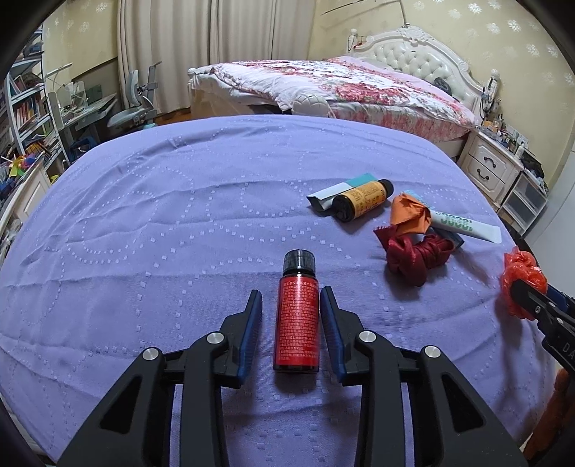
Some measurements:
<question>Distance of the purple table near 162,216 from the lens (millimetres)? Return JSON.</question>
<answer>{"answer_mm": 170}</answer>
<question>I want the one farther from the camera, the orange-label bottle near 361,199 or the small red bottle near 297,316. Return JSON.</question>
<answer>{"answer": "orange-label bottle"}</answer>
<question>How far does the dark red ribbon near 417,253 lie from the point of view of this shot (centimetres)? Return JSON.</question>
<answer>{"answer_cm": 12.8}</answer>
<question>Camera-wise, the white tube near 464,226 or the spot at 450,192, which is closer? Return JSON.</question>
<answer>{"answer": "white tube near 464,226"}</answer>
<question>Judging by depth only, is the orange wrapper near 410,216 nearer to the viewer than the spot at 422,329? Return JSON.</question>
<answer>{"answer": false}</answer>
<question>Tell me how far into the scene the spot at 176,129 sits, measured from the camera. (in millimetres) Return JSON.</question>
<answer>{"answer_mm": 298}</answer>
